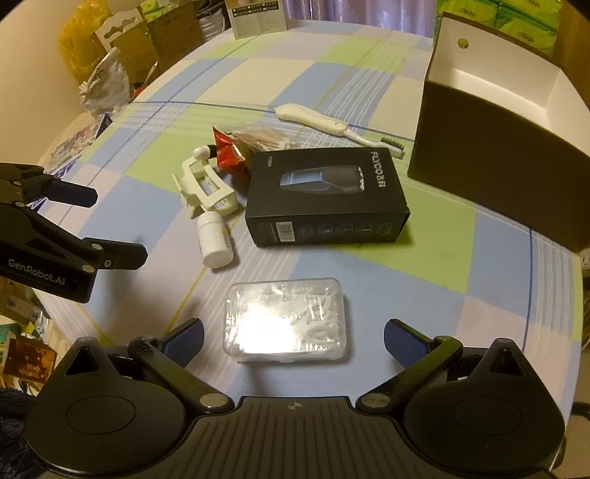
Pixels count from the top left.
The distance from the camera to the spot at (172, 372) is 6.9 centimeters.
When the open brown cardboard box at (497, 129) and the cream hair clip at (207, 189) are compared by camera distance, the farther is the cream hair clip.
Comparing the spot at (64, 247) with the white pill bottle at (214, 240), the object at greater depth is the white pill bottle at (214, 240).
The black shaver box at (326, 196) lies at roughly 21.2 centimeters from the camera.
Along the camera's viewing axis, the spot at (409, 134) is 29.8 centimeters out.
As the crow flies, the black shaver box at (326, 196) to the cream hair clip at (207, 189) is 12.6 centimeters.
